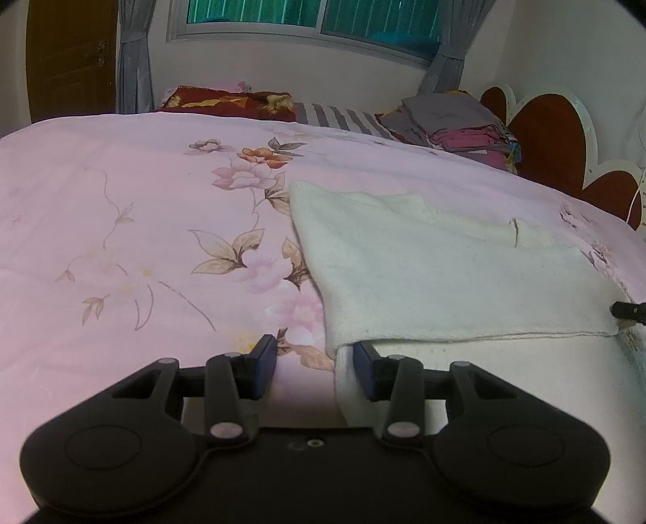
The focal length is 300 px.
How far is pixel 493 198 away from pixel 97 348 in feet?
1.540

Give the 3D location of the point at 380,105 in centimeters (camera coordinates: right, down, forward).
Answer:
(41.1, -108.1, 168.2)

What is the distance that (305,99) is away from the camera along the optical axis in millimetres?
1626

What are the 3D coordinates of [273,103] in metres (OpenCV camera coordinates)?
(-0.176, -0.700, 1.083)

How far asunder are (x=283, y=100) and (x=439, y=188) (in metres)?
1.037

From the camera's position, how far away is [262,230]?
8.62 inches

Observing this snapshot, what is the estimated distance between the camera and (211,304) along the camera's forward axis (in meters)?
0.165

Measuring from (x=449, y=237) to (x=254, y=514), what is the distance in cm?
27.2

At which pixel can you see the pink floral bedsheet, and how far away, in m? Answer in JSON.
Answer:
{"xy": [141, 209], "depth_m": 0.212}

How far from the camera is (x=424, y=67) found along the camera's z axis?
59.73 inches

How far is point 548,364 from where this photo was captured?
0.176m

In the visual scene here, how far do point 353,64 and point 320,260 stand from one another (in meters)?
1.832

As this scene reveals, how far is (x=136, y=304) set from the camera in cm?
15.3

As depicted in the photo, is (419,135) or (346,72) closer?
(419,135)

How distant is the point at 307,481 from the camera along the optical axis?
46 mm

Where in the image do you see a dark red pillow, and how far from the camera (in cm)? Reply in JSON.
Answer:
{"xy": [229, 100], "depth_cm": 108.7}

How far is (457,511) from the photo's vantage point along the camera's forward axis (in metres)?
0.035

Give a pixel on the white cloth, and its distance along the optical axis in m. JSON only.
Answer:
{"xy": [444, 273], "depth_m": 0.220}

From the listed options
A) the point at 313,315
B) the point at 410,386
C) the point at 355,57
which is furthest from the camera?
the point at 355,57

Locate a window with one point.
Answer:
[315,16]

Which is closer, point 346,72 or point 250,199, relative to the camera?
point 250,199
